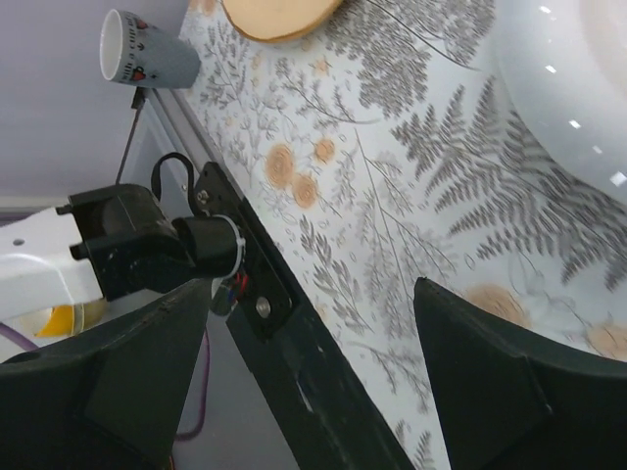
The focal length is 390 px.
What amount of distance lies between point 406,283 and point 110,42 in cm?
38.5

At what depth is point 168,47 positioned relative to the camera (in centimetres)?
40.5

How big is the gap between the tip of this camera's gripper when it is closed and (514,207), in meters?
0.134

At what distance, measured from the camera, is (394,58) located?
10.26 inches

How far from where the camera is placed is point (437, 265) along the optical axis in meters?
0.246

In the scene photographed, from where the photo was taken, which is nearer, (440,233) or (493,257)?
(493,257)

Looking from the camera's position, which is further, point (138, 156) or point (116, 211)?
point (138, 156)

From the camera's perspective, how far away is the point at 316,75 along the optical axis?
1.023 feet

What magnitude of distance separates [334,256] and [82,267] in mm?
184

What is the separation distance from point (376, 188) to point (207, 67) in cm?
27.2

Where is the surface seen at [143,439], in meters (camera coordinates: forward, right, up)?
(0.096, -0.043, -0.050)

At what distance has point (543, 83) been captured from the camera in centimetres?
16.6

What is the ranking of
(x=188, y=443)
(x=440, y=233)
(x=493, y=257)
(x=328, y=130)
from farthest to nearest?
(x=188, y=443)
(x=328, y=130)
(x=440, y=233)
(x=493, y=257)

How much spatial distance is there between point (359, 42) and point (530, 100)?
0.152 m

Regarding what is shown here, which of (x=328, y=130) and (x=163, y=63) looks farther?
(x=163, y=63)

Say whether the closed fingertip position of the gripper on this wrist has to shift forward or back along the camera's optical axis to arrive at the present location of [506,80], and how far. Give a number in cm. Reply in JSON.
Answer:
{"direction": "forward", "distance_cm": 2.5}

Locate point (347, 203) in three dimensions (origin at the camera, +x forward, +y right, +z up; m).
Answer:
(0.296, 0.026, 0.028)

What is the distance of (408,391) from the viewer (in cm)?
26.6

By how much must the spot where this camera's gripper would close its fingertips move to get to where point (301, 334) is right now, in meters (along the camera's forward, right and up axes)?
(0.193, -0.010, -0.065)

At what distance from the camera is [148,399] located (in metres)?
0.098

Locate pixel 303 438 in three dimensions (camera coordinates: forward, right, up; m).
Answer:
(0.345, -0.010, -0.180)

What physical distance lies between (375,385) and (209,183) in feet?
0.899

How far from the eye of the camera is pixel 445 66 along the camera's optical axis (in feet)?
0.774

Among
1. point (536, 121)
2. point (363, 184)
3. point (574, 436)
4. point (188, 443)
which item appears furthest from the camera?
point (188, 443)

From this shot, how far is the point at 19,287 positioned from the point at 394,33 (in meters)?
0.307

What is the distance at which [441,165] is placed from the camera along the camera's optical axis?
0.241m

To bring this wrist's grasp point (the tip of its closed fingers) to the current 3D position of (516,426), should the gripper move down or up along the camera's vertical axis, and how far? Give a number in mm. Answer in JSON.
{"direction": "down", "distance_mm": 18}
